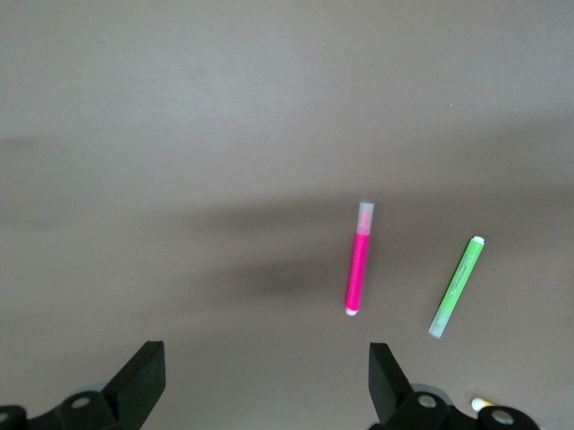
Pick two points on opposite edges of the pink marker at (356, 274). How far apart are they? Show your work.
Real span ~ 13.4 cm
Edge pixels: (351, 315), (367, 203)
Span in pixels = sqrt((367 - 351)**2 + (315 - 203)**2) = 113 px
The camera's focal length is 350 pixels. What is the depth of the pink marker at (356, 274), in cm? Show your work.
Depth = focal length * real span / span in pixels = 350 * 13.4 / 113 = 41.5 cm
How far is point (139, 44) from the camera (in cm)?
32.9
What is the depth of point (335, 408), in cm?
44.1
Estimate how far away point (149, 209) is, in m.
0.363
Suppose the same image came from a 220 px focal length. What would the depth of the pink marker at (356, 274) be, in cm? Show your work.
Depth = focal length * real span / span in pixels = 220 * 13.4 / 113 = 26.1 cm
